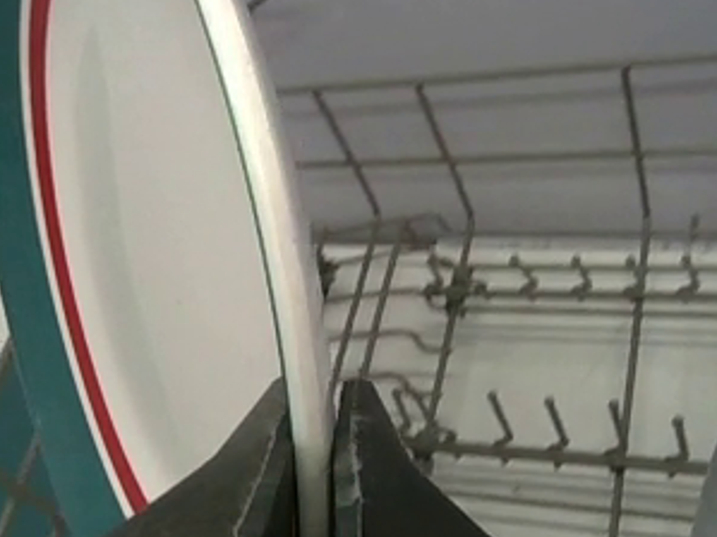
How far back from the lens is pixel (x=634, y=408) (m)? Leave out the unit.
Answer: 0.504
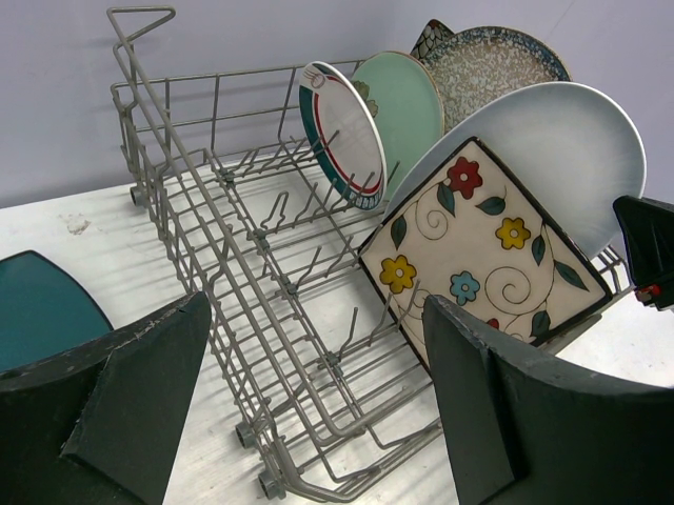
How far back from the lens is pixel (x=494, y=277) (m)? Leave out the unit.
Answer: 0.433
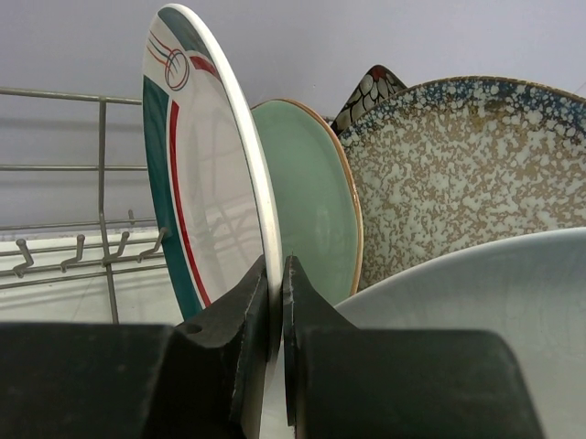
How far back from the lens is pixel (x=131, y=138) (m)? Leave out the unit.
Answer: 0.289
